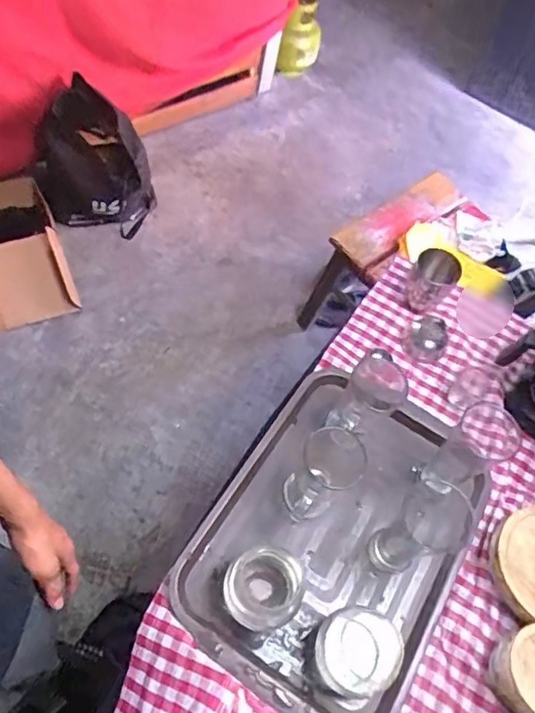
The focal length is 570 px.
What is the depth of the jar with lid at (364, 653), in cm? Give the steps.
Opposite edges: (356, 606), (356, 700)
True size ~ 10.7 cm
Size in the image = 700 - 606 = 94 px
Distance = focal length * true size / size in the image = 570 * 10.7 / 94 = 64.9 cm
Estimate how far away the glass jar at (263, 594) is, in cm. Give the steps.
Opposite edges: (263, 546), (263, 633)
True size ~ 10.3 cm
Size in the image = 633 - 546 = 87 px
Distance = focal length * true size / size in the image = 570 * 10.3 / 87 = 67.5 cm
